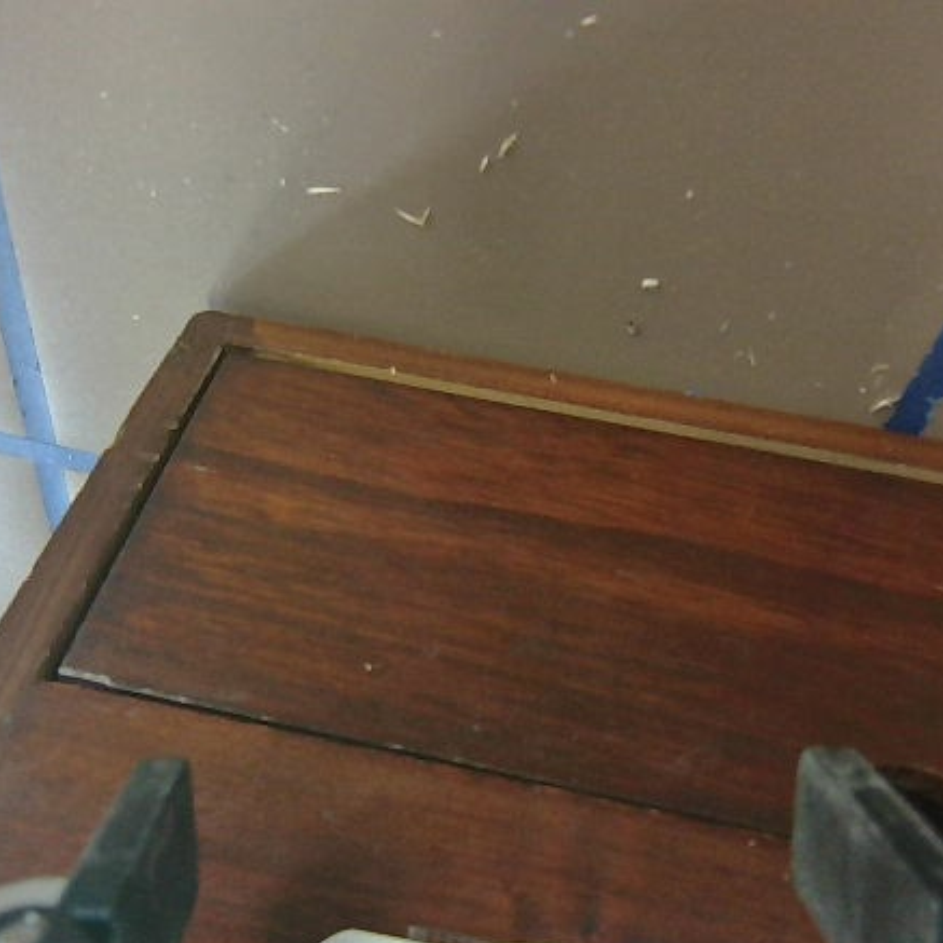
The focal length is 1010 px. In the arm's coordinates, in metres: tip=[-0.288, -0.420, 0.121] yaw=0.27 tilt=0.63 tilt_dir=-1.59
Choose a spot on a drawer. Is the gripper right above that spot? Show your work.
Drawer: at (579, 626)
Going straight down, the gripper lands at: (580, 310)
Gap right in the image ~ 0.010 m
Gap up in the image ~ -0.019 m
Image right, in the arm's axes = (cos(yaw), sin(yaw)) = (cos(0.27), sin(0.27)) = (0.964, 0.267)
Image up, in the arm's axes = (-sin(yaw), cos(yaw)) = (-0.267, 0.964)
Move = gap right * image right + gap up * image up = 0.010 * (0.964, 0.267) + (-0.019) * (-0.267, 0.964) = (0.015, -0.016) m
Goal = tip + move = (-0.288, -0.420) + (0.015, -0.016) = (-0.273, -0.436) m
Length of the move = sqrt(0.015**2 + (-0.016)**2) = 0.022 m
Lined up (within 0.02 m)? 0.022 >= 0.02, so no
